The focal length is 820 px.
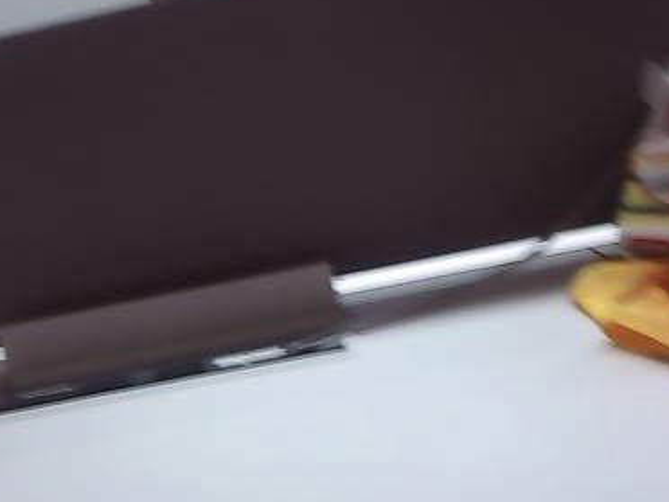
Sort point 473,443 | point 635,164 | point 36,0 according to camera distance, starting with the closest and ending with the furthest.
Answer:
point 473,443 → point 635,164 → point 36,0

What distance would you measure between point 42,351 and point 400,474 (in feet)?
1.48

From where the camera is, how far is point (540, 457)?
0.55 metres

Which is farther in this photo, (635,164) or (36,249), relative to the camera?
(36,249)

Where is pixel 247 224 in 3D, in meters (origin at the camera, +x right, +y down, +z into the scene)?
(-0.089, -0.028, 0.833)

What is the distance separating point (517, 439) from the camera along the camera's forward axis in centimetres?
57.5

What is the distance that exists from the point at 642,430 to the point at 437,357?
0.19 meters

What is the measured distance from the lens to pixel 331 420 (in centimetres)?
64.6

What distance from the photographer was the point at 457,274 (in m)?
0.86

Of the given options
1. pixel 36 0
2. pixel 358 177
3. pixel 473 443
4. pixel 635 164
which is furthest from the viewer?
pixel 36 0

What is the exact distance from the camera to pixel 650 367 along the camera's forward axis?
62.4cm

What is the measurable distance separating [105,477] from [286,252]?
30.5cm

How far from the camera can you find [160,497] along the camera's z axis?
59.6cm

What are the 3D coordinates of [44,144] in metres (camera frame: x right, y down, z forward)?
(-0.286, -0.104, 0.785)

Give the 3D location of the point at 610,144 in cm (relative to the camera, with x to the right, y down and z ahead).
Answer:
(26.9, -10.4, 82.6)

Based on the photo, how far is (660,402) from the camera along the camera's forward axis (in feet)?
1.91

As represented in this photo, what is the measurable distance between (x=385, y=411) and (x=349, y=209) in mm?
255

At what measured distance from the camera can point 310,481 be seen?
1.898ft

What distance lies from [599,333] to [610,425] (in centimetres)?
13.2

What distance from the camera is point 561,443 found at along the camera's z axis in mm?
561

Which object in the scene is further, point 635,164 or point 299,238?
point 299,238

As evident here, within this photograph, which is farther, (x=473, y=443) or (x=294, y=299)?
(x=294, y=299)

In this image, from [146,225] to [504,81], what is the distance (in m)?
0.38
